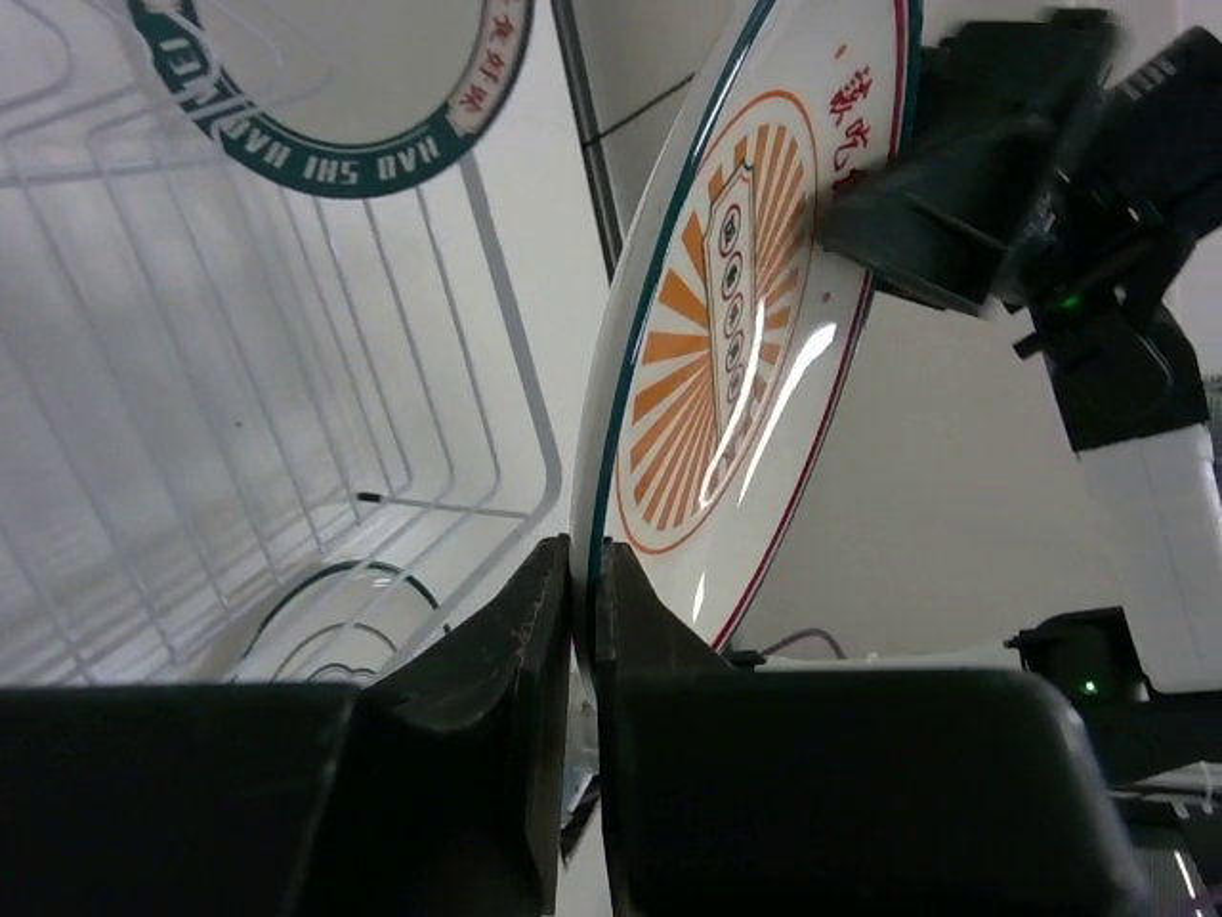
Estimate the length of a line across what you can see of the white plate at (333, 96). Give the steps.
Actual size ≈ 15.3 cm
Edges: (176, 99), (505, 99)
Size in pixels = 505 − 176 = 329 px
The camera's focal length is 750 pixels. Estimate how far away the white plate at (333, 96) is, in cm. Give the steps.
Distance = focal length × actual size / size in pixels = 750 × 15.3 / 329 = 34.9 cm
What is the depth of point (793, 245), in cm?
22.4
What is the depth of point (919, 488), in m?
0.831
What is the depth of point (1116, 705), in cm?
44.7
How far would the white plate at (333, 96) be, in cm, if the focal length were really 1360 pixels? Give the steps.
Distance = focal length × actual size / size in pixels = 1360 × 15.3 / 329 = 63.2 cm
